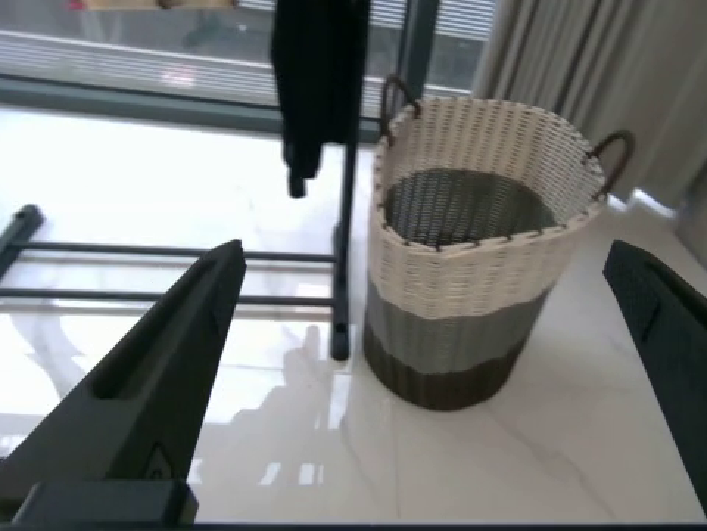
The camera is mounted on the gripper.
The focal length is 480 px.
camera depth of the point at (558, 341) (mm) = 1104
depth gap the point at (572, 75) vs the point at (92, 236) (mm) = 177
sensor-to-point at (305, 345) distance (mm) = 1027
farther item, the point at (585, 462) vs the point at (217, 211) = point at (217, 211)
